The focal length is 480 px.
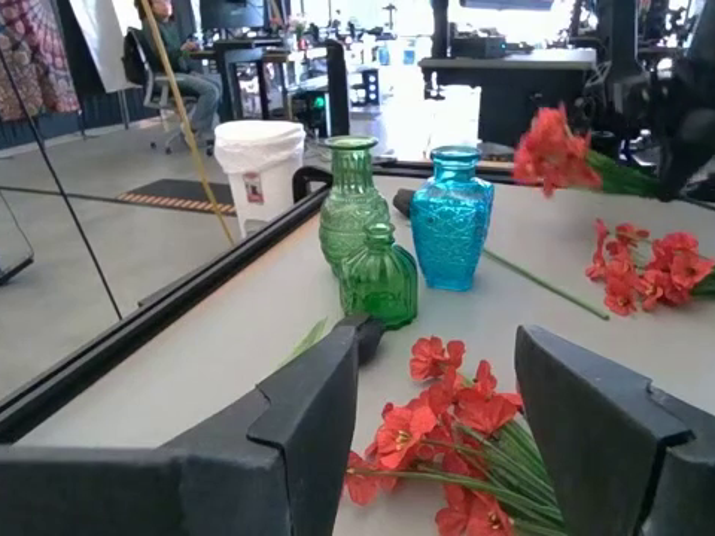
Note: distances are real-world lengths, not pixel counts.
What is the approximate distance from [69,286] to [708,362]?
105.45 inches

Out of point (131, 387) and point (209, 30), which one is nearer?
point (131, 387)

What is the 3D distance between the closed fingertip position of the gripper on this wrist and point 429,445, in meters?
0.17

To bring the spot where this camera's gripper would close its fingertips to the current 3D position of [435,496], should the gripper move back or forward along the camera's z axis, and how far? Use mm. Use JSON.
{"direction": "forward", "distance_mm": 151}

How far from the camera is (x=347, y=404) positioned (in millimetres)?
93

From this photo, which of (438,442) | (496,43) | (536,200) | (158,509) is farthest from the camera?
(496,43)

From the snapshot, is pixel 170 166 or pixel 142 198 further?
pixel 170 166

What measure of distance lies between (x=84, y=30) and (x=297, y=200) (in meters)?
4.89

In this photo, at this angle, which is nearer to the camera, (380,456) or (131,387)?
(380,456)

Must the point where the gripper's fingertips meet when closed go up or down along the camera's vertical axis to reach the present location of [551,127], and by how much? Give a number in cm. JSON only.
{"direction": "up", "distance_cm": 16.0}

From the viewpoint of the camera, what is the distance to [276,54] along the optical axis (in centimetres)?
360.8

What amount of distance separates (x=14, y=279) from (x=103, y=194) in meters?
1.16

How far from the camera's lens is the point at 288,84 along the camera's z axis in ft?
12.68

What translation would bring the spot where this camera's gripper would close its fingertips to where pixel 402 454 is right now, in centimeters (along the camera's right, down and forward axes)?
(0.6, 7.8, 14.3)

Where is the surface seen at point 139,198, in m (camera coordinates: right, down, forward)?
(-1.516, -0.482, 3.476)

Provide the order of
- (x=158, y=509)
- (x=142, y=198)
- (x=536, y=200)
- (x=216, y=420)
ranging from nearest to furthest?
(x=158, y=509)
(x=216, y=420)
(x=536, y=200)
(x=142, y=198)

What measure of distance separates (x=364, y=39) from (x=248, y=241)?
4002 millimetres

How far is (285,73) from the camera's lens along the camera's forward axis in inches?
149.63

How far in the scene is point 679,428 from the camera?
0.06 metres

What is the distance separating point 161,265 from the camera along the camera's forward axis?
257.1 cm

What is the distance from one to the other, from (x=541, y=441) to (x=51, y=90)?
5.31 meters

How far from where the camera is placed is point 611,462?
6.5 centimetres

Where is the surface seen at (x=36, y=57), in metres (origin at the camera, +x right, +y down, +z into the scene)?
(-2.690, -1.771, 4.242)

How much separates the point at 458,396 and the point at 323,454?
214mm

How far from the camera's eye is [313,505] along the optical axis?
2.87 inches

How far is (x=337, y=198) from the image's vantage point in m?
0.46

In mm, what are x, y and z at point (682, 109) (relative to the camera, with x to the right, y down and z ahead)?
(318, -155, 447)
